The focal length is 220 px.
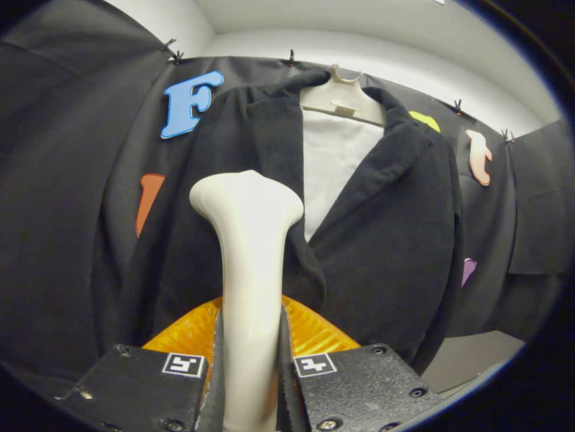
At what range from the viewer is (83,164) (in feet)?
1.491

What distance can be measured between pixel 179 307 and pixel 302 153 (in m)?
0.237

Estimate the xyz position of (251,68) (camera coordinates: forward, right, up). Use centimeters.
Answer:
(75.8, -13.0, 74.3)

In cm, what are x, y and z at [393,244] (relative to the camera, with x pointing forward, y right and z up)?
(21.3, 11.3, -3.5)

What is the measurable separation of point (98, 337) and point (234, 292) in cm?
108.5

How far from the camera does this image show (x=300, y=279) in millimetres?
204

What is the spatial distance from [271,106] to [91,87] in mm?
719

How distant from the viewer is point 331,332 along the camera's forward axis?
0.096 meters

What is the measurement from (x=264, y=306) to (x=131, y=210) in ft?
2.403

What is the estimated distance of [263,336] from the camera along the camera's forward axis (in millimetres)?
97

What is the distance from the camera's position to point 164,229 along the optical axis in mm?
225

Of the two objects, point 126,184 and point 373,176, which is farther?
point 126,184

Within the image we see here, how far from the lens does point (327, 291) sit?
0.651ft

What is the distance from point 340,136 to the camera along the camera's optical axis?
246 millimetres

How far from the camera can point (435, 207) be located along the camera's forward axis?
22.8 cm

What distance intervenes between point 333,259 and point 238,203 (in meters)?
0.120

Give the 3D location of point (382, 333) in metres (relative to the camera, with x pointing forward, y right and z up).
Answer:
(0.186, 0.105, -0.141)

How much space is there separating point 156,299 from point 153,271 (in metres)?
0.039

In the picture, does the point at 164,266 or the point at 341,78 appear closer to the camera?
the point at 164,266

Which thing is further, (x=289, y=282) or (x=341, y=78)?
(x=341, y=78)

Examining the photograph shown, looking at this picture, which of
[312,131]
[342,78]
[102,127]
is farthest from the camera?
[102,127]

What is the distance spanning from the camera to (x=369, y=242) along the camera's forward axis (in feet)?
0.699

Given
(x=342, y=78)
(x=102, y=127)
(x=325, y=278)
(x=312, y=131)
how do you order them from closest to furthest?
(x=325, y=278) → (x=312, y=131) → (x=342, y=78) → (x=102, y=127)
